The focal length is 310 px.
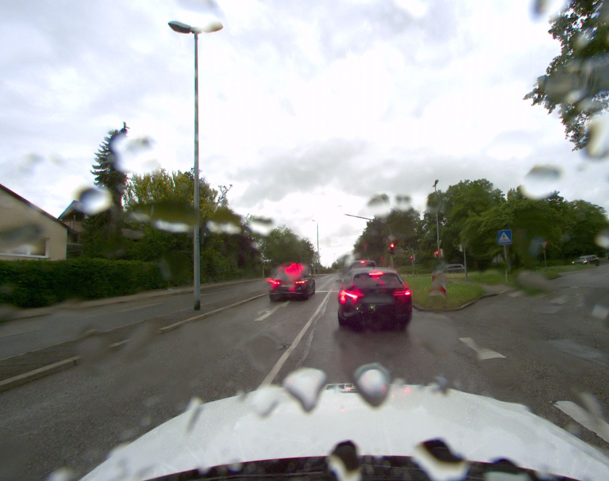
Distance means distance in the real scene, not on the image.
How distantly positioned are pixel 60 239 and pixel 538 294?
3209 centimetres

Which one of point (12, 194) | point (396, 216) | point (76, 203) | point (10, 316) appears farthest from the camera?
point (396, 216)

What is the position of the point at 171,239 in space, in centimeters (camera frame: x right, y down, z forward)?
(-1072, 1, 2801)

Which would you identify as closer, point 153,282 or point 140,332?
point 140,332

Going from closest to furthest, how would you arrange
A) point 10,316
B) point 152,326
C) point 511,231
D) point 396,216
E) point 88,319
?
point 152,326
point 88,319
point 10,316
point 511,231
point 396,216

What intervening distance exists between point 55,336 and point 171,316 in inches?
101

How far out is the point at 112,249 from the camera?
28565 mm

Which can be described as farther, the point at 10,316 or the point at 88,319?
the point at 10,316

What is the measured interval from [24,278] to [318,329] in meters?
15.2

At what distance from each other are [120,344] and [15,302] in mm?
12253

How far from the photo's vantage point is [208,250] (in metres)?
41.1

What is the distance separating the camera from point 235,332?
25.6ft

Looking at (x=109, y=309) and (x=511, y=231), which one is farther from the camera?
(x=511, y=231)

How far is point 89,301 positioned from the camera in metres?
18.4

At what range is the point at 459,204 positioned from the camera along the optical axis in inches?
1854

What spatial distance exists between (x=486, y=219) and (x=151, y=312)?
1991 cm

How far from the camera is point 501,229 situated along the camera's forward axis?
19164 mm

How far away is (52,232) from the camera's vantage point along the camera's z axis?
26.6 m

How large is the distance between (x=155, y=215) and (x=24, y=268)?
13.6 m

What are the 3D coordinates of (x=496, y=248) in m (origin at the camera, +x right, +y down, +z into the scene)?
(12.87, 0.53, 19.30)

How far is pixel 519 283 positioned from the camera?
52.7 feet

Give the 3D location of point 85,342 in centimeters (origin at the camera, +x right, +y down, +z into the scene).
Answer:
(-428, 204, 681)

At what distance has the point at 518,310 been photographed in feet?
28.5
